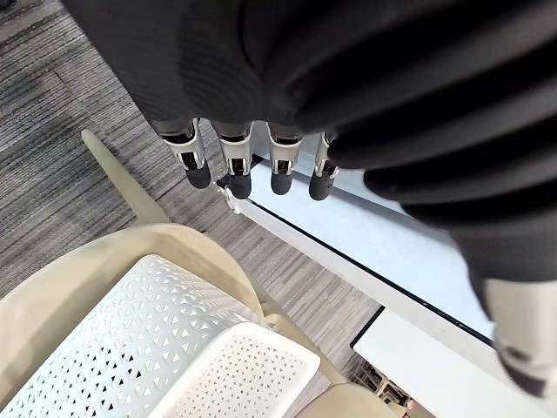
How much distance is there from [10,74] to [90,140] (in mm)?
161

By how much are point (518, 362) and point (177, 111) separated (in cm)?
15.0

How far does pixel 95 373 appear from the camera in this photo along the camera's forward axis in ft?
0.64

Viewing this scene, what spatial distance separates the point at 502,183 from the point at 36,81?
28.76 inches

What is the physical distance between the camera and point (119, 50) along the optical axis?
0.06 meters

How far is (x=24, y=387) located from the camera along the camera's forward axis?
0.699ft

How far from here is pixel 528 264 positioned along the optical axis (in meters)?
0.07

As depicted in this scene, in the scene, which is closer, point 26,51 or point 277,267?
point 26,51

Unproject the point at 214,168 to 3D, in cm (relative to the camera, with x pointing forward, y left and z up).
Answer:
(80.1, 21.6, 15.1)

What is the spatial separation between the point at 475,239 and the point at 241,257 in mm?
995

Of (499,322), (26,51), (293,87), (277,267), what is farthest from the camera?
(277,267)

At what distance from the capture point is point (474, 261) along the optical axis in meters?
0.07

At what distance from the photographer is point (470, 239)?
6.1cm

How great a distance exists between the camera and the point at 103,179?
2.043 ft

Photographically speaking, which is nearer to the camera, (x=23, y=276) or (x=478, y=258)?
(x=478, y=258)

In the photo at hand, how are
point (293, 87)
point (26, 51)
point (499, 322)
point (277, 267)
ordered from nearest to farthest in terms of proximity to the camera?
point (293, 87)
point (499, 322)
point (26, 51)
point (277, 267)

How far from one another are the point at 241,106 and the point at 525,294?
9.5cm

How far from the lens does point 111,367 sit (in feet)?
0.63

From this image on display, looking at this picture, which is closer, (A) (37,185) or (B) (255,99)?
(B) (255,99)

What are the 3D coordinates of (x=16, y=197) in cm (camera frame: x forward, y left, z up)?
(54.5, 56.1, 4.4)

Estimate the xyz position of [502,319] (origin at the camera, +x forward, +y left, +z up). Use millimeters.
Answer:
(84, -69, -32)

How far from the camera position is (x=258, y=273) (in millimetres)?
1145
